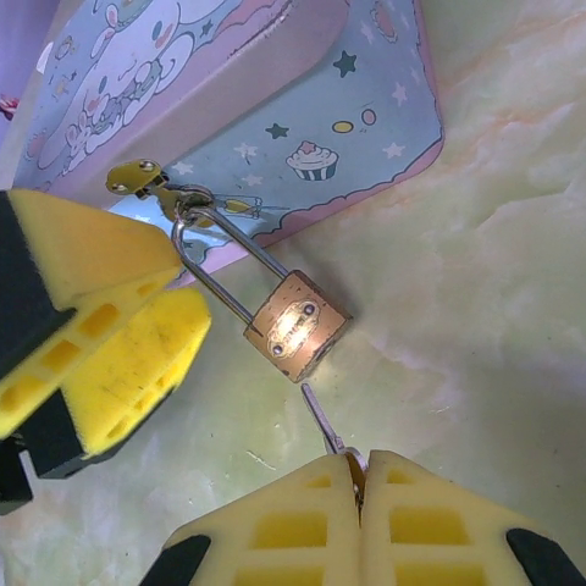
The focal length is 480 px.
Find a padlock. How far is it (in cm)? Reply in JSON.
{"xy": [298, 324], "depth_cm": 15.6}
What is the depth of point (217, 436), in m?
0.189
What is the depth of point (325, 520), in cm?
6.9
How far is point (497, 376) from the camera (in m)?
0.129
